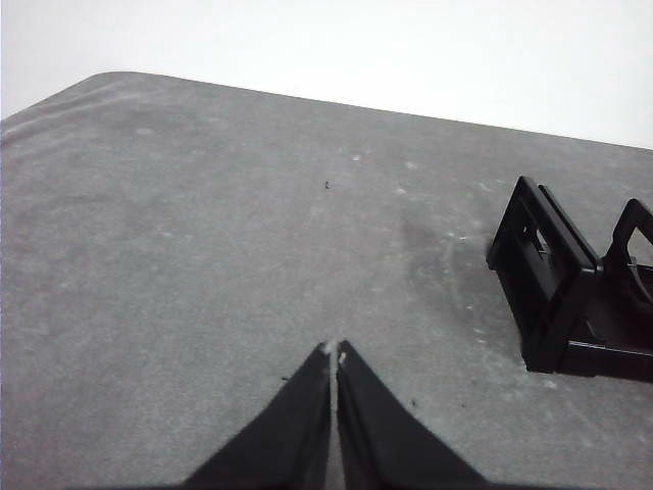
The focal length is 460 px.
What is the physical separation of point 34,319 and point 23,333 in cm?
1.2

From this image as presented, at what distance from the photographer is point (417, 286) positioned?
0.345m

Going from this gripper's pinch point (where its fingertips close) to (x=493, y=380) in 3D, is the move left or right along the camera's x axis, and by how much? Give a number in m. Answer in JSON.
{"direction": "right", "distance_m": 0.094}

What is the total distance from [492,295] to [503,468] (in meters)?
0.143

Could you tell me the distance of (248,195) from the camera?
0.427 m

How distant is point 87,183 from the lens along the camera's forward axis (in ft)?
1.337

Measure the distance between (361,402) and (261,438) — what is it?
0.021 metres

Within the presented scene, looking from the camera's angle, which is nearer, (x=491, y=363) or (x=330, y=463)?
(x=330, y=463)

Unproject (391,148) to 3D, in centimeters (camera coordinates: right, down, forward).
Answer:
(7.0, -12.0, 57.1)

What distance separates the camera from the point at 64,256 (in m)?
0.320

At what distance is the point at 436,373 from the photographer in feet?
0.905

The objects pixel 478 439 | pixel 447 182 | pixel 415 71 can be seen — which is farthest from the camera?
pixel 415 71

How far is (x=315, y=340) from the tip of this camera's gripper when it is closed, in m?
0.165

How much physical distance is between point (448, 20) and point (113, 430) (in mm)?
628

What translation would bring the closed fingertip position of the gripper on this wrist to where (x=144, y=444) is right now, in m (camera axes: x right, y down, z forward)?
(-0.089, 0.063, 0.093)

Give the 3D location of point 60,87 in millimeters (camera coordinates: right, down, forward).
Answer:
(-421, -244, 715)

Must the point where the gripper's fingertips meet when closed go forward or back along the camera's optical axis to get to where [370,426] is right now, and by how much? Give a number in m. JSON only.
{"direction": "back", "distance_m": 0.042}

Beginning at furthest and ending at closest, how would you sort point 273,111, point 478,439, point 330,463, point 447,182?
point 273,111 > point 447,182 > point 478,439 > point 330,463

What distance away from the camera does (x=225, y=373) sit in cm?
25.5

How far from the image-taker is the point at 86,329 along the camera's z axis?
26.9cm

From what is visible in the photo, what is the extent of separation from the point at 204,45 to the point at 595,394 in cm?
64.6

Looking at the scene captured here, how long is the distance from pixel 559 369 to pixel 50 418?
28.3 centimetres

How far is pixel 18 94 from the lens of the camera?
2.360ft

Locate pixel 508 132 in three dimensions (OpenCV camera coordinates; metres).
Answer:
(0.258, -0.168, 0.689)

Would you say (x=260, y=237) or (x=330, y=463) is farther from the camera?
(x=260, y=237)

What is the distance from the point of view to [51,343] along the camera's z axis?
0.257 meters
